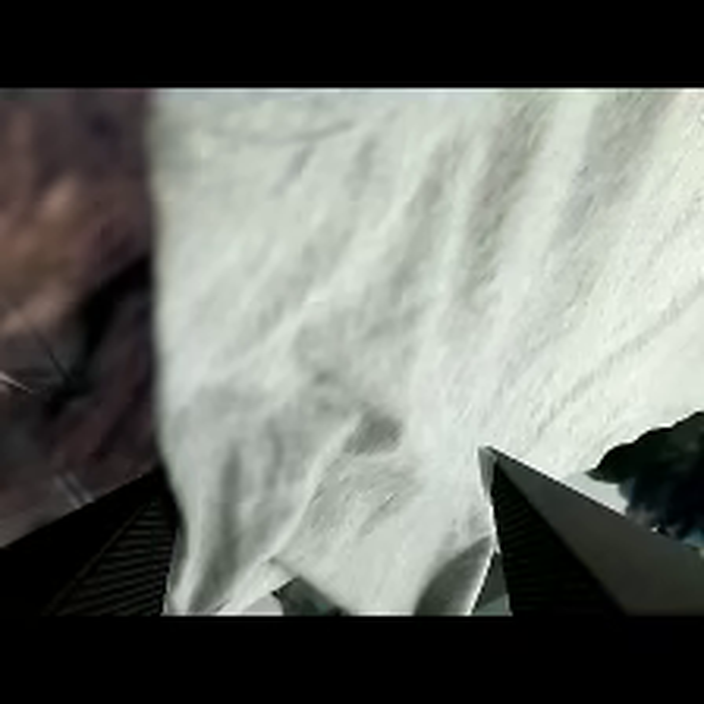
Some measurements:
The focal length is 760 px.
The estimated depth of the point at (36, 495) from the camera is sixteen centimetres.
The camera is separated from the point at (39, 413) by fifteen centimetres.
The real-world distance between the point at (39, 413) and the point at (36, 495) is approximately two centimetres.
